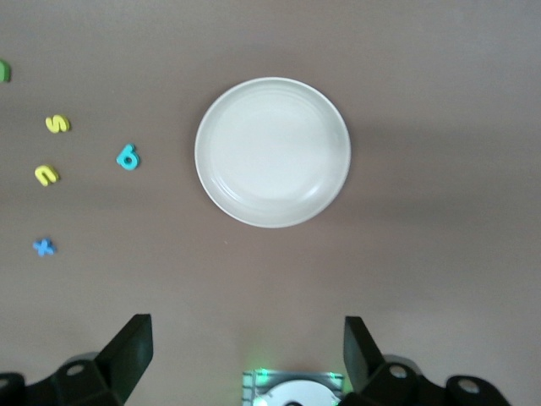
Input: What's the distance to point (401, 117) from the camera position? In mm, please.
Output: 422 mm.
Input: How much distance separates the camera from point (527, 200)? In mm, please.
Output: 474 mm.
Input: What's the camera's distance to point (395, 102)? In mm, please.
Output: 415 mm.
